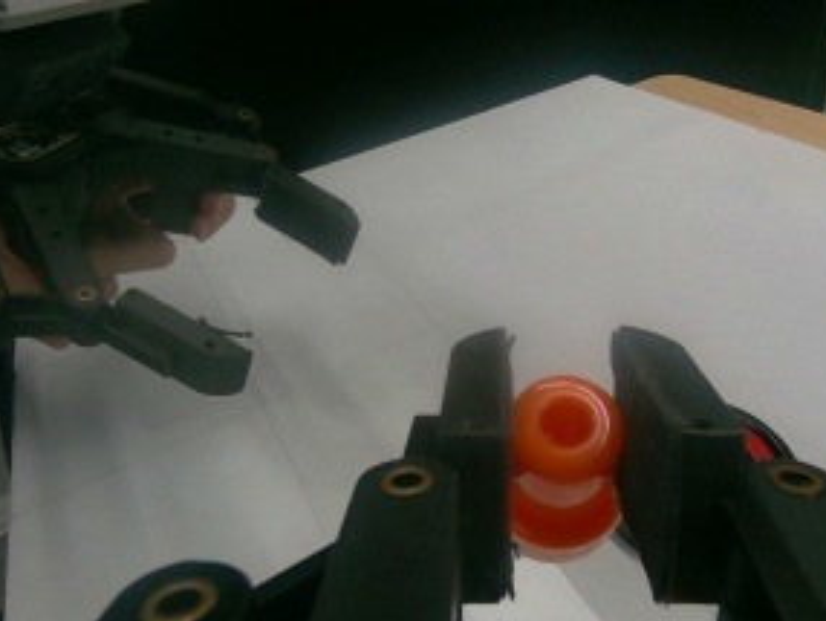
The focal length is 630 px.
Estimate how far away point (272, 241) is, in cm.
41.0
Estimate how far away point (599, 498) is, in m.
0.096
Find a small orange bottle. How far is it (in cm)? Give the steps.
Location: (564, 411)
Edge pixels: (567, 376), (567, 558)
Size in the image = 558 - 376 = 182 px
Actual size ≈ 2.7 cm
Depth = focal length * actual size / size in the image = 630 * 2.7 / 182 = 9.3 cm
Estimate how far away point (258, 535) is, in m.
0.235
